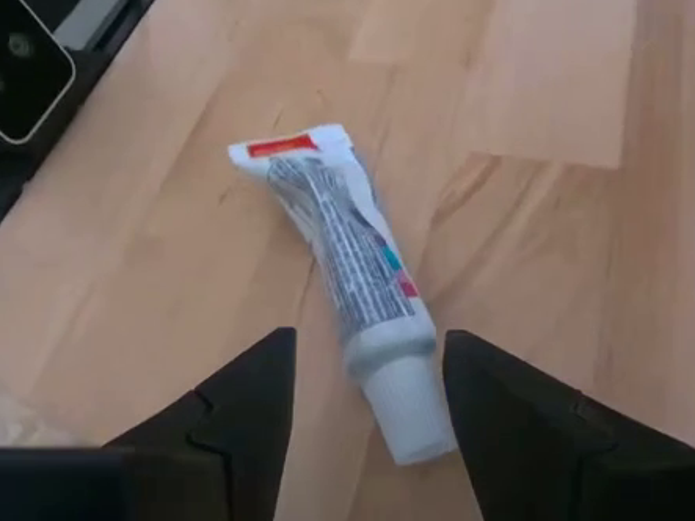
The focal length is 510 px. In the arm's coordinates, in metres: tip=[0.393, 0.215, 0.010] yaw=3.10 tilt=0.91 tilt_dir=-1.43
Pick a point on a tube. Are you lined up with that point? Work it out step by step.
Tube: pixel (347, 270)
Where the gripper would land if it went straight down: (380, 347)
Error right in the picture ~ -0.007 m
Error up in the picture ~ 0.019 m
Picture right, in the arm's axes = (cos(yaw), sin(yaw)) = (cos(3.10), sin(3.10)) = (-0.999, 0.042)
Picture up, in the arm's axes = (-sin(yaw), cos(yaw)) = (-0.042, -0.999)
Move = error right * picture right + error up * picture up = -0.007 * (-0.999, 0.042) + 0.019 * (-0.042, -0.999) = (0.006, -0.019) m
Goal = tip + move = (0.393, 0.215) + (0.006, -0.019) = (0.399, 0.196) m
Length of the move = sqrt(0.006**2 + (-0.019)**2) = 0.01992 m
Lined up (within 0.02 m)? 0.01992 < 0.02, so yes
